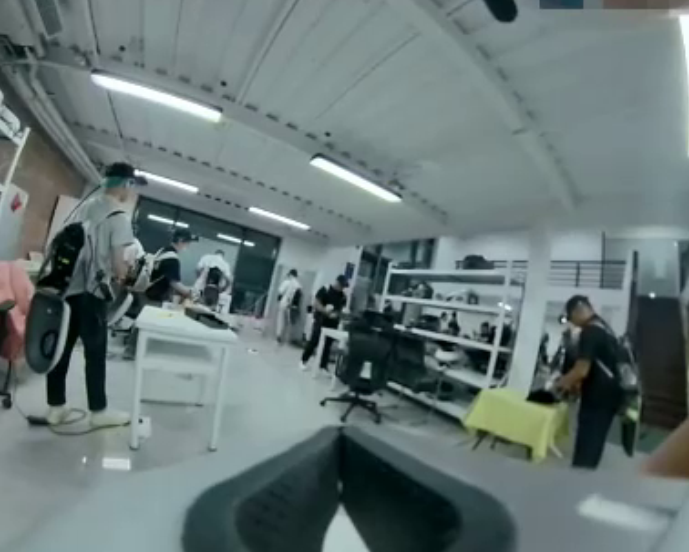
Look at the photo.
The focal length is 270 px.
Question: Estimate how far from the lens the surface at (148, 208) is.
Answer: 442.3 cm.

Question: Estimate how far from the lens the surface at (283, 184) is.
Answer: 439.3 cm.

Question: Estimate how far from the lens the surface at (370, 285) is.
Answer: 527.7 cm.

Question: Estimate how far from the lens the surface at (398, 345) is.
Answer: 300.7 cm.

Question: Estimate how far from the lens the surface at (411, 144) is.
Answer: 276.3 cm.

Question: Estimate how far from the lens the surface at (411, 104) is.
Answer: 217.8 cm.

